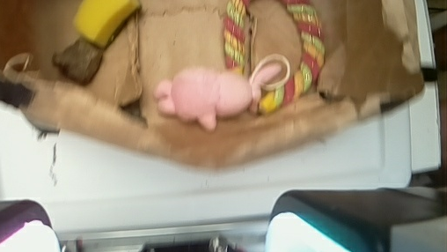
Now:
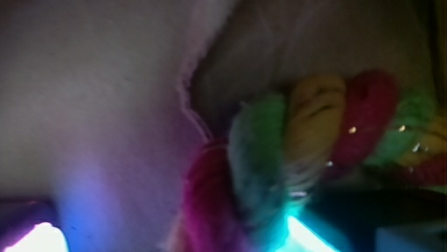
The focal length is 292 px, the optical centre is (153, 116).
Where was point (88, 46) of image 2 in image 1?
out of view
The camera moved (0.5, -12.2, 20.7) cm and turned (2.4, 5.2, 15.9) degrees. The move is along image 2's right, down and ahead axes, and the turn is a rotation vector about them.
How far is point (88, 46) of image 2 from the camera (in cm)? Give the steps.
Same point in image 1: out of view, so can't triangulate
Depth by eye ≈ 5.6 cm
